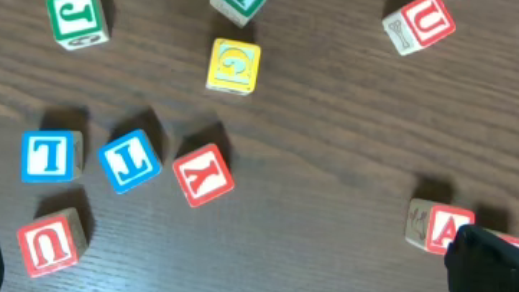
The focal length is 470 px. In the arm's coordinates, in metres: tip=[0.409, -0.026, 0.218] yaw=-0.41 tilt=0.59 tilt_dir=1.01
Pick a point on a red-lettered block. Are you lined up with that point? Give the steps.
Red-lettered block: at (203, 173)
Going straight down, the gripper lands at: (186, 182)
Gap right in the picture ≈ 0.011 m
Gap up in the picture ≈ 0.006 m
Picture right, in the arm's axes = (cos(yaw), sin(yaw)) = (cos(-0.41), sin(-0.41)) = (0.917, -0.399)
Picture up, in the arm's axes = (-sin(yaw), cos(yaw)) = (0.399, 0.917)
Move = gap right · picture right + gap up · picture up = 0.011 · (0.917, -0.399) + 0.006 · (0.399, 0.917) = (0.012, 0.001) m
Target = tip + move = (0.409, -0.026) + (0.012, 0.001) = (0.421, -0.025) m
Distance to move = √(0.012² + 0.001²) = 0.012 m
Lined up (within 0.02 m)? 0.012 < 0.02, so yes
